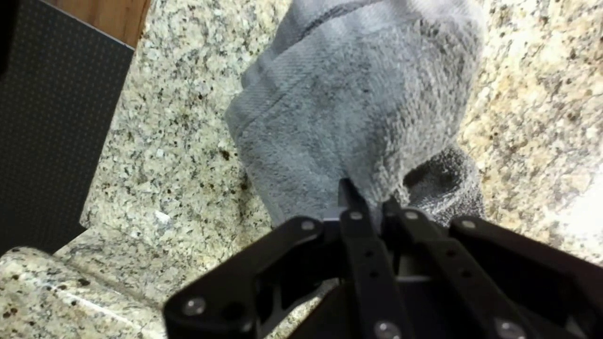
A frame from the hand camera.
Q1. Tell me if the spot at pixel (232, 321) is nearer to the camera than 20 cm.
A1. Yes

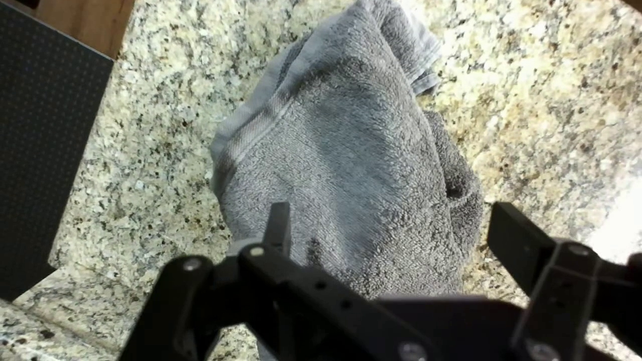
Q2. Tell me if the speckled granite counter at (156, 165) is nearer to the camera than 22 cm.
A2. No

